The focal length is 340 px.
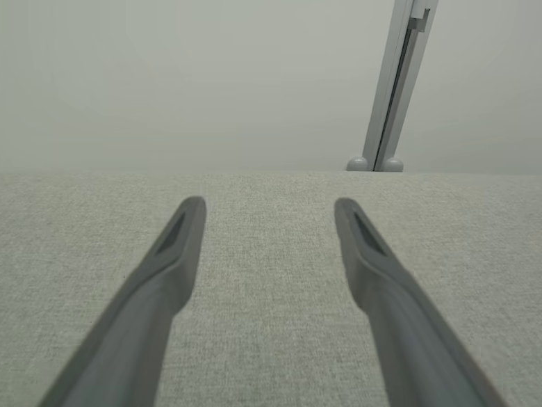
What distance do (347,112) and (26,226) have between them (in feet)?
1.659

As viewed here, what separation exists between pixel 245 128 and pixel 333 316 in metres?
0.473

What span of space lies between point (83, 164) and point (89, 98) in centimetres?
12.9

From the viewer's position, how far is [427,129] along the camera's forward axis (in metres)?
0.631

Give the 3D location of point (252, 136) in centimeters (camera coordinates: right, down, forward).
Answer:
(-3.3, -12.4, 62.3)

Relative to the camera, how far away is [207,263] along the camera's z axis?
0.224 m

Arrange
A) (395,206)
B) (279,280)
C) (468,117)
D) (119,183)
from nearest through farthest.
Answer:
(279,280), (395,206), (119,183), (468,117)

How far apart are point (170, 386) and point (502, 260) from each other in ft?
0.732

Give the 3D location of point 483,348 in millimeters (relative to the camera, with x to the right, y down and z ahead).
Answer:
(111, 75, 175)

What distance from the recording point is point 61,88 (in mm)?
562

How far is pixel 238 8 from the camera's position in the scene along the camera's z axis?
1.646ft

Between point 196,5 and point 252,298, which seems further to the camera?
point 196,5

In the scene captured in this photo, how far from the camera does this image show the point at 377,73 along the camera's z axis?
567 mm

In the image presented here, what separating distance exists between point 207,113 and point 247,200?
0.351m

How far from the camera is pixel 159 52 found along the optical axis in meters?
0.534

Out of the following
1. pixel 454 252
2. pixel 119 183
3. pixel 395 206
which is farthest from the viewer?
pixel 119 183

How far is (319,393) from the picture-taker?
0.156 meters

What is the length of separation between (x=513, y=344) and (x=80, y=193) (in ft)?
1.084

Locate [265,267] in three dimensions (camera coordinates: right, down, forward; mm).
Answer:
(-3, 41, 221)

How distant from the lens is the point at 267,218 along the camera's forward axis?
270 mm

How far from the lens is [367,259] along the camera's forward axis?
0.080 metres

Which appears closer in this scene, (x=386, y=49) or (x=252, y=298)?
(x=252, y=298)

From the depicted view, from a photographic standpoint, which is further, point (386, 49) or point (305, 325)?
point (386, 49)
